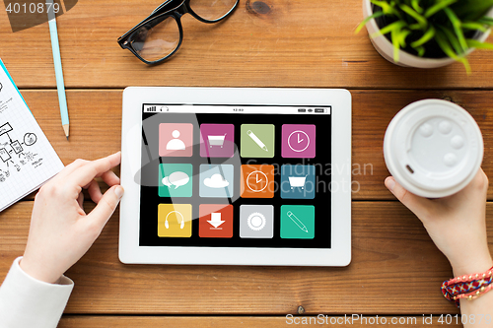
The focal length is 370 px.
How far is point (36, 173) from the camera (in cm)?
39.0
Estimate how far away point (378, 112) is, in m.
0.393
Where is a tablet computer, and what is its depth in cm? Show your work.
Position in the image: (236, 175)
Opposite edges: (121, 175), (350, 177)
Span in pixels = √((350 − 121)² + (177 − 175)²) = 229 px
Actual span ≈ 23.8 cm
Distance from the camera = focal length × actual span / span in pixels = 370 × 23.8 / 229 = 38.5 cm
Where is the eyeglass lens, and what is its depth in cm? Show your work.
Position in the image: (156, 38)
Opposite edges: (135, 50), (177, 26)
Span in pixels = √((177 − 135)² + (50 − 26)²) = 48 px
Actual span ≈ 5.2 cm
Distance from the camera = focal length × actual span / span in pixels = 370 × 5.2 / 48 = 40.1 cm
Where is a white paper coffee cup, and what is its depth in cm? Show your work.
Position in the image: (433, 148)
Opposite edges: (386, 136), (481, 160)
Span in pixels = √((481 − 386)² + (160 − 136)²) = 98 px
Actual span ≈ 8.9 cm
Distance from the camera = focal length × actual span / span in pixels = 370 × 8.9 / 98 = 33.6 cm
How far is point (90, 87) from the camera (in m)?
0.398
